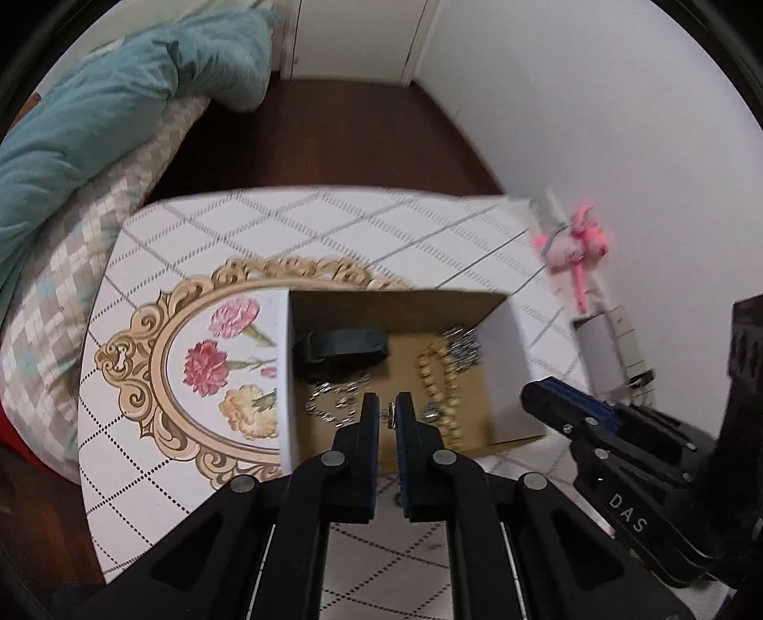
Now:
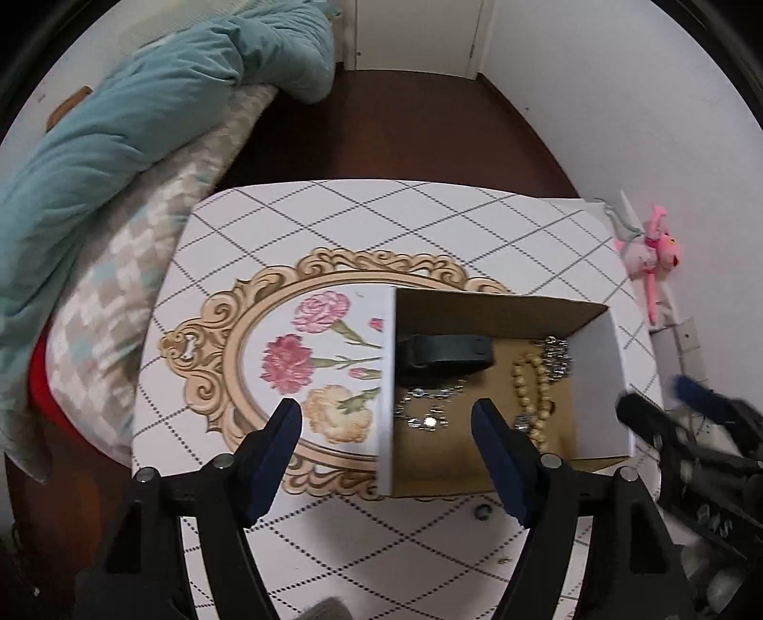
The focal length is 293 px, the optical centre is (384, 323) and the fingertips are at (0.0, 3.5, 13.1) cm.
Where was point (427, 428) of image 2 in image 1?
[338, 421]
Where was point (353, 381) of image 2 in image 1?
[264, 380]
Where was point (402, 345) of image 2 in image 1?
[301, 342]
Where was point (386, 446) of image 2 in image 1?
[285, 439]
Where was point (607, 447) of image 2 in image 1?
[525, 429]
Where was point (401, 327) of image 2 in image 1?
[299, 326]
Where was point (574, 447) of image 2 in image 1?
[492, 430]
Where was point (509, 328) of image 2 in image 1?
[411, 322]
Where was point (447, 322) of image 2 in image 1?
[345, 319]
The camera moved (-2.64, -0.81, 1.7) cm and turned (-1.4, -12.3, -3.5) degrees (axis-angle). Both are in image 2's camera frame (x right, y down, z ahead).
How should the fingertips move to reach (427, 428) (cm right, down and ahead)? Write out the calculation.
Same point in image 1: (338, 421)
Lens distortion: too large to triangulate
Depth by eye ≈ 21.0 cm
Right of the camera ≈ 3.2 cm
Down from the camera ≈ 7.9 cm
From the fingertips = (right, down, depth) - fingertips = (3.2, 7.9, 21.0) - (0.0, 3.5, 13.1) = (3.2, 4.4, 7.9) cm
If I closed now, would that point be between the fingertips? no
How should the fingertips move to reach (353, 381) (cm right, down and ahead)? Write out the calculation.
Same point in image 1: (264, 380)
Lens distortion: too large to triangulate
Depth by eye ≈ 22.4 cm
Right of the camera = (x - centre x) * depth / focal length = (353 - 384) * 22.4 / 293 = -2.4 cm
Down from the camera = (y - centre y) * depth / focal length = (381 - 323) * 22.4 / 293 = 4.4 cm
From the fingertips = (right, down, depth) - fingertips = (-2.4, 4.4, 22.4) - (0.0, 3.5, 13.1) = (-2.4, 0.9, 9.3) cm
If I closed now, would that point be between the fingertips? no
